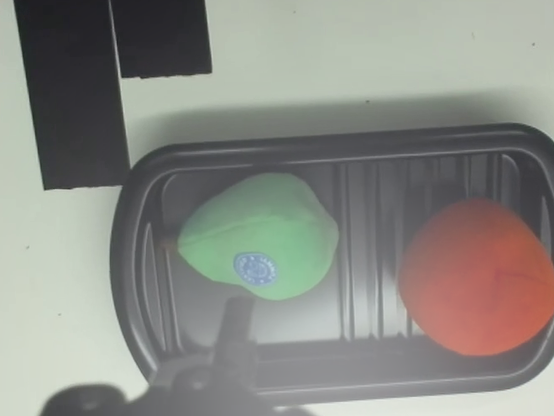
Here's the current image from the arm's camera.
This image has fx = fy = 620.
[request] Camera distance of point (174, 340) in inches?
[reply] approximately 14.5 inches
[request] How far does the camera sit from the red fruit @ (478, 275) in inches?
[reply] approximately 11.7 inches
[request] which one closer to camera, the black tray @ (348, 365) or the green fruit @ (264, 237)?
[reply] the green fruit
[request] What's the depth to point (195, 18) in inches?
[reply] approximately 13.3 inches
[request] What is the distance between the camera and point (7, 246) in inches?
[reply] approximately 14.3 inches
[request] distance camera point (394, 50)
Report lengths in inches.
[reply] approximately 13.3 inches
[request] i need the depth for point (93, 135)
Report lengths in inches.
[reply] approximately 13.8 inches
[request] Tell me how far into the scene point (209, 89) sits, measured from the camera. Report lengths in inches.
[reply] approximately 13.5 inches
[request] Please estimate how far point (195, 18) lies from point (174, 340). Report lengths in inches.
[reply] approximately 7.2 inches
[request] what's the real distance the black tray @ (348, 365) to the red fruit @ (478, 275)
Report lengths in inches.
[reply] approximately 4.2 inches
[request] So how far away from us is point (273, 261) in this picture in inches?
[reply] approximately 11.6 inches
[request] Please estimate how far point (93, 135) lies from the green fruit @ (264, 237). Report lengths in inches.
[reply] approximately 4.9 inches
